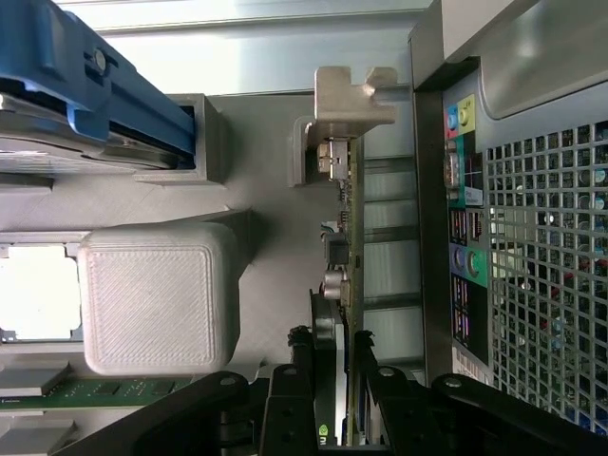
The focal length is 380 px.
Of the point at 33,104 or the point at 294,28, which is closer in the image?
the point at 33,104

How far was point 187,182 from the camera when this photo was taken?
180 mm

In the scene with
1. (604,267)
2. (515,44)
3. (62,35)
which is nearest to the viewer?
(62,35)

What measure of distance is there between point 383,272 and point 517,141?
107 millimetres

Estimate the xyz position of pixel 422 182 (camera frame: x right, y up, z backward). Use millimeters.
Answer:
(63, 26, -196)

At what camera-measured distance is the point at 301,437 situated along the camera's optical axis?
7.6 cm

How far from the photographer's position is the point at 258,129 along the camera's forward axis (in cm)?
20.6

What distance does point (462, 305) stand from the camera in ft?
0.626

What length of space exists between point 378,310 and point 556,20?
0.159 metres

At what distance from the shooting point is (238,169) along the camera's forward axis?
8.17 inches

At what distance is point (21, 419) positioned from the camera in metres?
0.215

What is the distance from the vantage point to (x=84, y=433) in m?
0.219

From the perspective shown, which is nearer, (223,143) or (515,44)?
(515,44)

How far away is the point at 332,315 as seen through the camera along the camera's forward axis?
145 mm

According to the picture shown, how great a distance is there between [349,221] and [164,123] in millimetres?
77

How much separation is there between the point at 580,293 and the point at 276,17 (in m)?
0.191

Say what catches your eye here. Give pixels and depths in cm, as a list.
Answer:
- gpu (344, 275): 14.9 cm

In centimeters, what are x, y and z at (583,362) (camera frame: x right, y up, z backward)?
(8.5, -3.9, -11.2)
